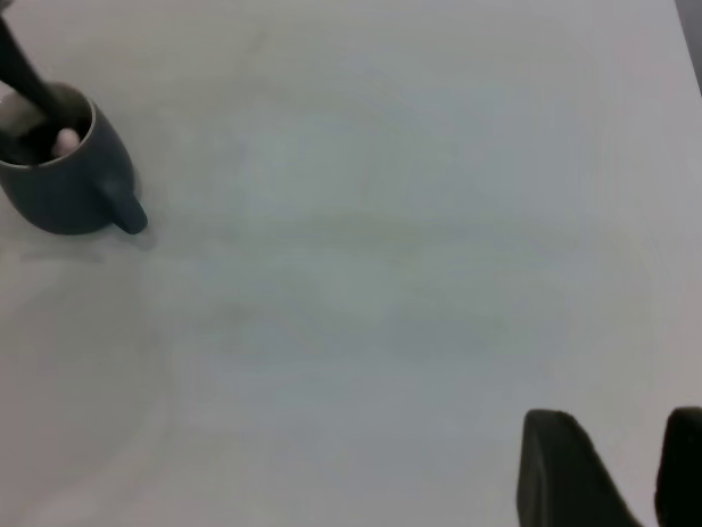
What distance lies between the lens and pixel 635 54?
0.665 meters

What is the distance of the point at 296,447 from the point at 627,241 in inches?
12.15

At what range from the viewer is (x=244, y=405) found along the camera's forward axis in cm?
48.4

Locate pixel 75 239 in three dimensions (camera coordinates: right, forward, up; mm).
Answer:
(-217, 546, 19)

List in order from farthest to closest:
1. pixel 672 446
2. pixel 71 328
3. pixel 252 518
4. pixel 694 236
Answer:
pixel 694 236, pixel 71 328, pixel 252 518, pixel 672 446

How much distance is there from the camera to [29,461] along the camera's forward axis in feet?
1.510

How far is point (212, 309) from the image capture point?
520mm

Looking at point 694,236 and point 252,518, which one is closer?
point 252,518

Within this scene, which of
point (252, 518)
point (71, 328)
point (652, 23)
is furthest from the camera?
point (652, 23)

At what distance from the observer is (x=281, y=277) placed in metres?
0.535

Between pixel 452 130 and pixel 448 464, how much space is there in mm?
293

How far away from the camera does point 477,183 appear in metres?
0.585

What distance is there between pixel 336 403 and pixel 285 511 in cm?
7.9

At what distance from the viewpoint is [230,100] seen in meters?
0.622

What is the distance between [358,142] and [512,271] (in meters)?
0.174

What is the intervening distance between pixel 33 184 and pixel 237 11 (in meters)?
0.288

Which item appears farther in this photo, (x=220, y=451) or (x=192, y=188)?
(x=192, y=188)

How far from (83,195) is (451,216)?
28.5 cm

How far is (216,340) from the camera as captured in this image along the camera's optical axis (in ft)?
1.663

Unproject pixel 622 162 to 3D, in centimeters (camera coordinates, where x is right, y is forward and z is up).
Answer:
(23.2, 60.1, 8.7)

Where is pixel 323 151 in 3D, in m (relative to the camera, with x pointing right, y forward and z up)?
(-0.024, 0.597, 0.096)

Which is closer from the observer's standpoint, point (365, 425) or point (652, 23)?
point (365, 425)

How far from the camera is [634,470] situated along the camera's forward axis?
471mm
